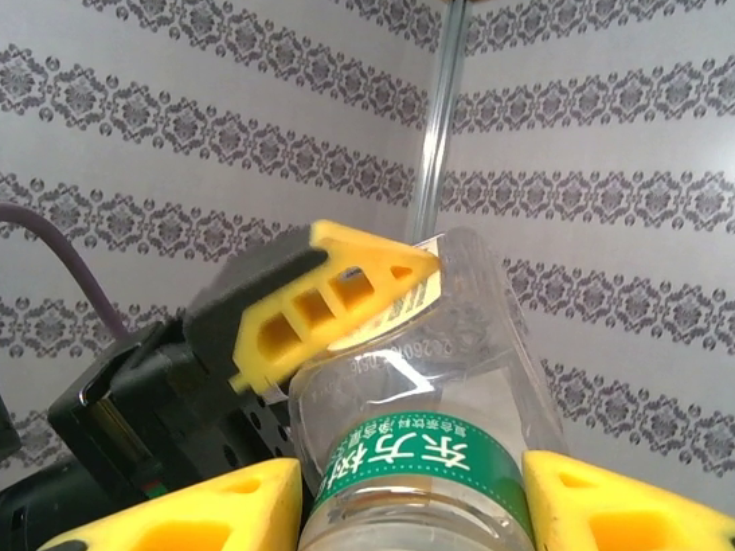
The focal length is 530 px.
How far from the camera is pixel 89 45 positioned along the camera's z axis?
0.613 meters

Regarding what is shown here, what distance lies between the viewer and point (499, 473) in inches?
3.27

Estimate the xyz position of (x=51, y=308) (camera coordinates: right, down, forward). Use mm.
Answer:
(-368, 39, 628)

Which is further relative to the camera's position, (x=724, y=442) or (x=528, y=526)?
(x=724, y=442)

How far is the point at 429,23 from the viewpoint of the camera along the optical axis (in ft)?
2.955

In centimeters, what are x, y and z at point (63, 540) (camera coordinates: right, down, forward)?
(-3.7, 3.3, 6.6)

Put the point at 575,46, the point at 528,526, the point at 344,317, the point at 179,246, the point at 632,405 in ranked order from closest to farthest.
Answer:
the point at 528,526 → the point at 344,317 → the point at 632,405 → the point at 179,246 → the point at 575,46

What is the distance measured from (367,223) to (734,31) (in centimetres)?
55.2

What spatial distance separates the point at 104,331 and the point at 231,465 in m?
0.600

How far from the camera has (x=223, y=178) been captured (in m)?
0.728

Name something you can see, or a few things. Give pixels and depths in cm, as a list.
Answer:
- green-label bottle (423, 475): 8.1 cm

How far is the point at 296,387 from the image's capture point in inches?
5.36

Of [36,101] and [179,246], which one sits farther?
[179,246]

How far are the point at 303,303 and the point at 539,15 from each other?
835 millimetres

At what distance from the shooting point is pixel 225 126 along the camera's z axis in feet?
2.361

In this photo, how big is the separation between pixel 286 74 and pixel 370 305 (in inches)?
27.49

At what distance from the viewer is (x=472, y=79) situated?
2.952 feet

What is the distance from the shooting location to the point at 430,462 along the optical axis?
0.271 ft
